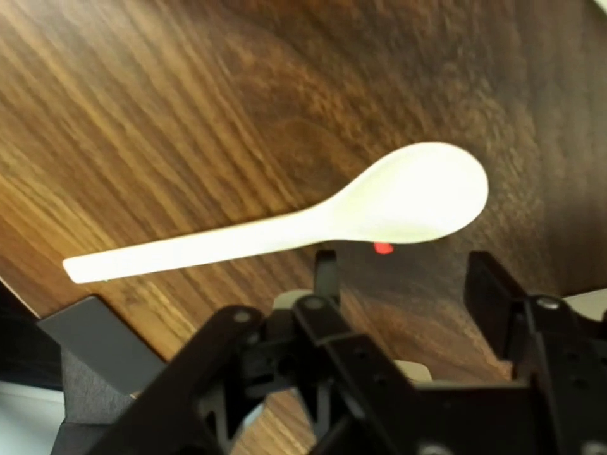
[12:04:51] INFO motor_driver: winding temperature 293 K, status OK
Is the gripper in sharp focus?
No, it's a bit blurry
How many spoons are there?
One
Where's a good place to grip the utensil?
Around the middle of its handle
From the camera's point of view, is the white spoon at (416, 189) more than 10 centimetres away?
Yes
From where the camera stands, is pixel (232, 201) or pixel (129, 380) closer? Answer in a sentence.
Pretty sure it's pixel (232, 201).
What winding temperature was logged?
The logged winding temperature was 293 K.
